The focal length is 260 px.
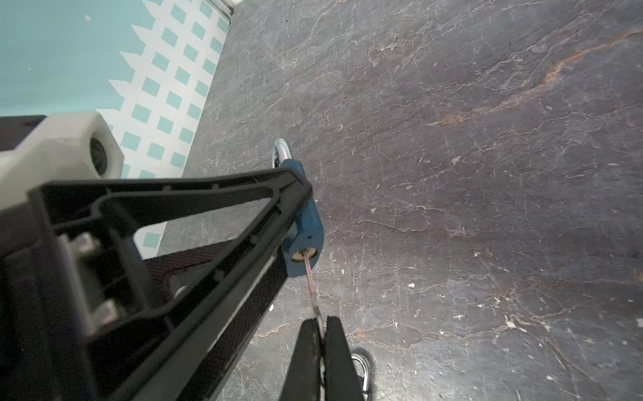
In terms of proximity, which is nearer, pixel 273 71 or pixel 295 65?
pixel 295 65

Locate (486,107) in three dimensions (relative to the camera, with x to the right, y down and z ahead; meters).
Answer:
(0.148, -0.079, 0.230)

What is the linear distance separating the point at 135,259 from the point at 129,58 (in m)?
0.64

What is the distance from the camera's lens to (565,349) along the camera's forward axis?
0.17 m

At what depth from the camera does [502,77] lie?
0.23m

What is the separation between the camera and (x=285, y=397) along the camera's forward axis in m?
0.06

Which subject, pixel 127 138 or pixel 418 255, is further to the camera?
pixel 127 138

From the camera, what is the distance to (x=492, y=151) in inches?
8.65

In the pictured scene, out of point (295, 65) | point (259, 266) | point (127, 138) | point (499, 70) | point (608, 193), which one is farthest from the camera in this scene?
point (127, 138)

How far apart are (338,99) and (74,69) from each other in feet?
1.64

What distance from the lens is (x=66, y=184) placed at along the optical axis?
0.07 meters

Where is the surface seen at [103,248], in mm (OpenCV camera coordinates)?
(-60, 12, 73)

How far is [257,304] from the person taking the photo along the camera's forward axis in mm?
115

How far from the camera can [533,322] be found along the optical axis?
0.18 metres

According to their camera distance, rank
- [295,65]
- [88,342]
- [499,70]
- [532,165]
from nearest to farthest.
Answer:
[88,342] → [532,165] → [499,70] → [295,65]

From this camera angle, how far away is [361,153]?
0.30 meters

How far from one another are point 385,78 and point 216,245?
26.6 centimetres

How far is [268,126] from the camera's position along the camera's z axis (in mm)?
416

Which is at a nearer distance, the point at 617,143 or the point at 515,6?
the point at 617,143

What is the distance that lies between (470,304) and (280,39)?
470 millimetres

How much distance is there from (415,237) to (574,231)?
0.11m

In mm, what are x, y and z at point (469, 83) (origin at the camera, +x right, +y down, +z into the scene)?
(141, -105, 244)

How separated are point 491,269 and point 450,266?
2.9 centimetres
